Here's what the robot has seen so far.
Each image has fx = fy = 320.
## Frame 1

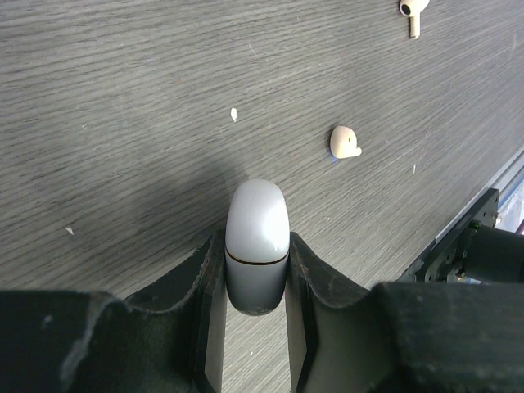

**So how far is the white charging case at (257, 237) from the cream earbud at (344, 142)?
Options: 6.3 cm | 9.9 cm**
9.9 cm

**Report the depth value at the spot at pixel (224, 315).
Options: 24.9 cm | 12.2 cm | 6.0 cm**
12.2 cm

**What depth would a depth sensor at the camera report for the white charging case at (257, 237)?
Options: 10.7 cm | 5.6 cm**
10.7 cm

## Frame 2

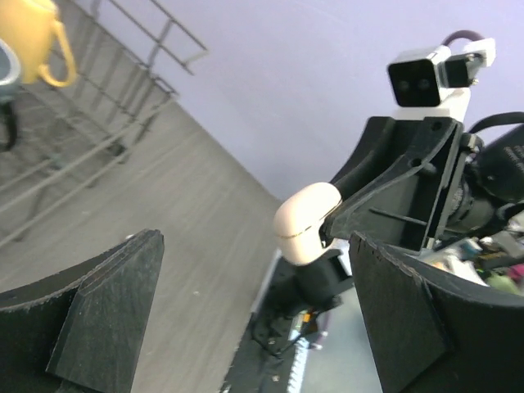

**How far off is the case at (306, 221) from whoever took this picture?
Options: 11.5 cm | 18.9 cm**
18.9 cm

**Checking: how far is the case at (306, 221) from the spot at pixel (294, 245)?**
1.6 cm.

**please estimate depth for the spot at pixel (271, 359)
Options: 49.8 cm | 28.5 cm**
49.8 cm

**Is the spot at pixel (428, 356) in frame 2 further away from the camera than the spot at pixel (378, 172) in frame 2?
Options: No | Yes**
No

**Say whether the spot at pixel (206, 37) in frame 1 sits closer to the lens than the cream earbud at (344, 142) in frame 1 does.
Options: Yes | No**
Yes

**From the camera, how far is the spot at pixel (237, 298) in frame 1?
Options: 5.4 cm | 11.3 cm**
11.3 cm

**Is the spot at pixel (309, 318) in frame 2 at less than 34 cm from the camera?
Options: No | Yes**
No

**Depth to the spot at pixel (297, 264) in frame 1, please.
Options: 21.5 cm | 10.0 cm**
10.0 cm

